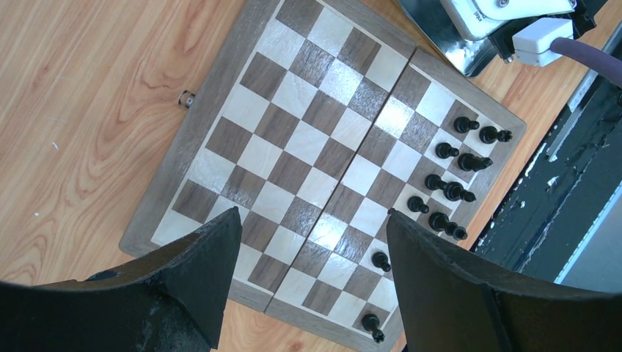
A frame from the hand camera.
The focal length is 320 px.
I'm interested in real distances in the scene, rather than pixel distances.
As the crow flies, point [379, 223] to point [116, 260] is 25.2 centimeters.
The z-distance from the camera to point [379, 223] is 30.7 centimeters.
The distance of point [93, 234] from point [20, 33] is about 17.5 centimeters.
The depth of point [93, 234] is 28.9 centimeters.
